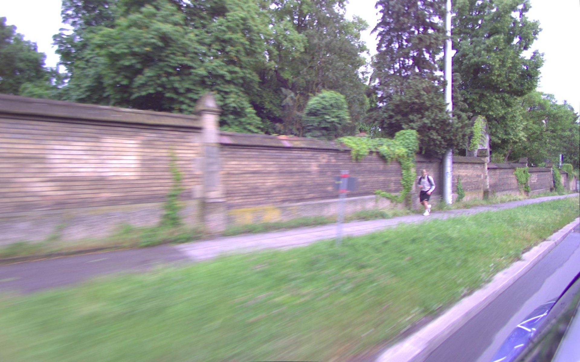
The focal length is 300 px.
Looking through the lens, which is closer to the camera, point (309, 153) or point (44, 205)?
point (44, 205)

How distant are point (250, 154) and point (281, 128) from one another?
1450 cm

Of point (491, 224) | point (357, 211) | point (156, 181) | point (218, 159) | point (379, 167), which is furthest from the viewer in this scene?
point (379, 167)

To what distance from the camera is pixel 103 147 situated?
5679 mm

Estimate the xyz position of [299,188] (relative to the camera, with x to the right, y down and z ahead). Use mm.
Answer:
(387, 305, 8745)

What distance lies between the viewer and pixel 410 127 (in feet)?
40.3

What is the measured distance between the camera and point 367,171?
10.7m

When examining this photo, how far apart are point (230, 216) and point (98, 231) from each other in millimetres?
2739

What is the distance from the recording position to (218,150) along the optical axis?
275 inches

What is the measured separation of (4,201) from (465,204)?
16.8 m

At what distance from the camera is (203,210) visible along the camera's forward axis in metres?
6.81

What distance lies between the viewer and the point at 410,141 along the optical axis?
1204cm

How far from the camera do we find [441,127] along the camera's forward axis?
12.7 meters

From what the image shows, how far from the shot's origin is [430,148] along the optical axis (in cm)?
1299

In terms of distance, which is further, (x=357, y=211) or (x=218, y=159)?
(x=357, y=211)

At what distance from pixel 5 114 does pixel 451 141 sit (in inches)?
564

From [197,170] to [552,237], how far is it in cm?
864

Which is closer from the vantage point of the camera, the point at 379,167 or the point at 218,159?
the point at 218,159

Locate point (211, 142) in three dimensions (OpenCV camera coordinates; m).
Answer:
(-1.72, -0.78, 6.90)

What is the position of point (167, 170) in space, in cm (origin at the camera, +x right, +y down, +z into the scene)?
(-254, -15, 641)

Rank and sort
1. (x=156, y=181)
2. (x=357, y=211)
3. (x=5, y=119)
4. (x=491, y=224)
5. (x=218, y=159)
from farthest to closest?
(x=357, y=211)
(x=491, y=224)
(x=218, y=159)
(x=156, y=181)
(x=5, y=119)

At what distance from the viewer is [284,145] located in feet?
27.1

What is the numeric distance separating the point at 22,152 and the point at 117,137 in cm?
144
